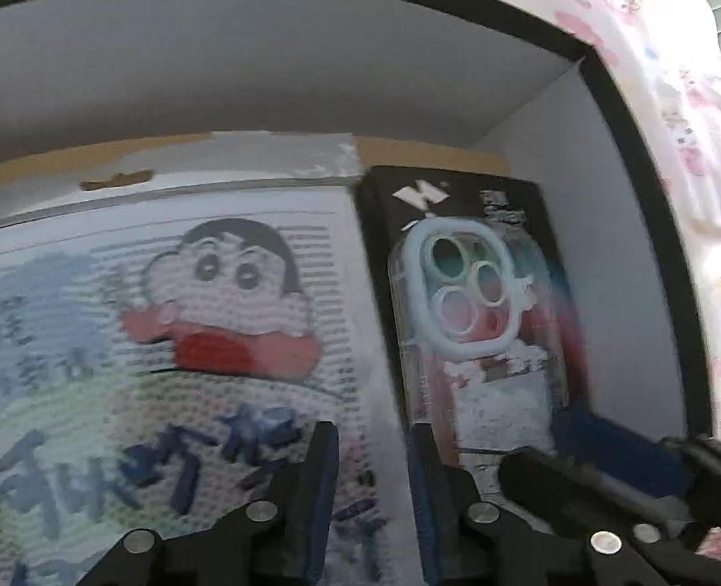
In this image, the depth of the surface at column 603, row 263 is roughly 0.20 m.
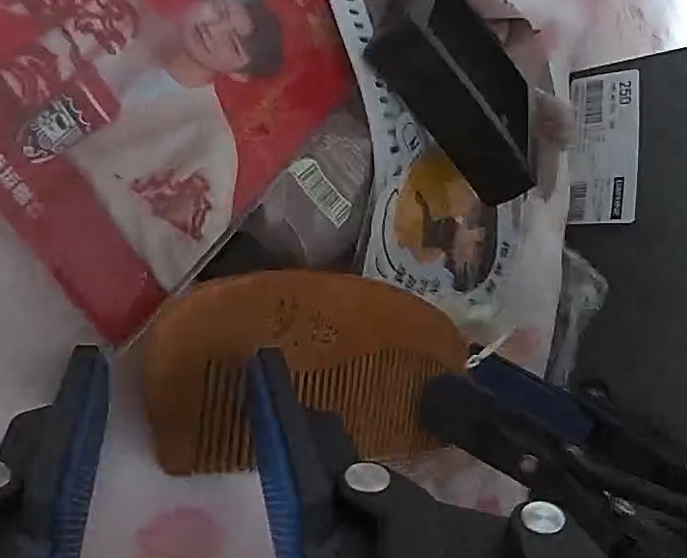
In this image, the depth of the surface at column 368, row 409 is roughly 0.15 m.
